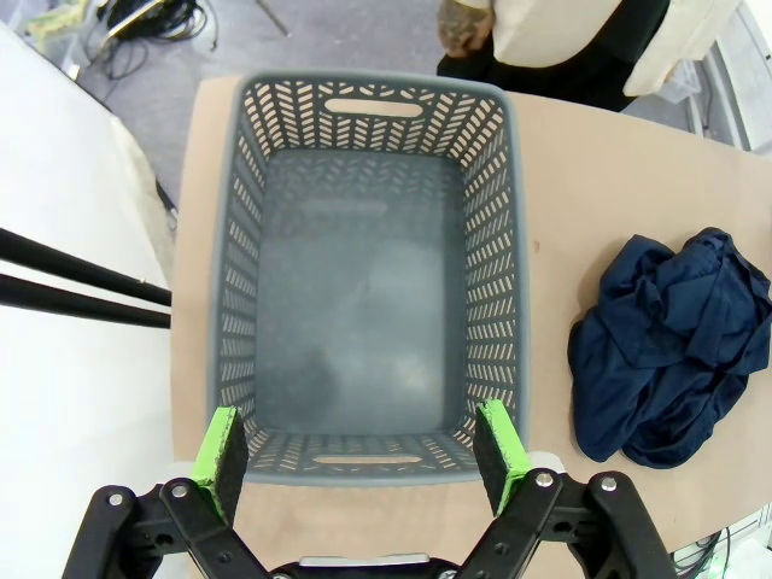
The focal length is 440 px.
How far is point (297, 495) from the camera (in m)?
0.390
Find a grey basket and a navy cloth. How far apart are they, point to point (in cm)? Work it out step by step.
Grey basket: at (370, 272), depth ≈ 42.0 cm
Navy cloth: at (668, 346), depth ≈ 40.6 cm
Gap across the image ≈ 33.1 cm
Depth gap = 42.0 − 40.6 = 1.4 cm
Straight-line distance = √(gap across the image² + depth gap²) = √(33.1² + 1.4²) = 33.1 cm
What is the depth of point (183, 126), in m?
1.321
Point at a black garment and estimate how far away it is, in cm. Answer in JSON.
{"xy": [591, 79], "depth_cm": 60.4}
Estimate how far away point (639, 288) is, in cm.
40.1
